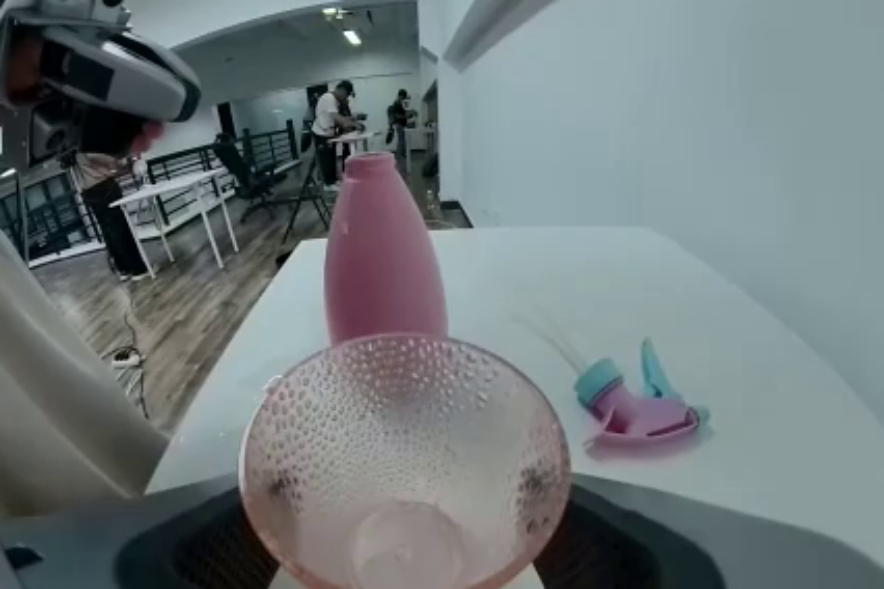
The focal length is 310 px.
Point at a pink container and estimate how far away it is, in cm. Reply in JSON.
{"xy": [380, 268], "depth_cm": 16.7}
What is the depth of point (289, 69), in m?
4.017
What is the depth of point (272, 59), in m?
3.861
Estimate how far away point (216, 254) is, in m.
2.475
